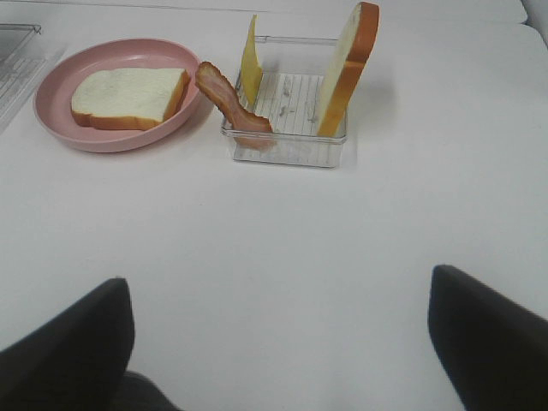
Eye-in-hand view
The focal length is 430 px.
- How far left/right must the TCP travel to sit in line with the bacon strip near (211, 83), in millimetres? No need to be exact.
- 56 millimetres to the left
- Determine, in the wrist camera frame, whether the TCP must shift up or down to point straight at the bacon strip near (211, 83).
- up
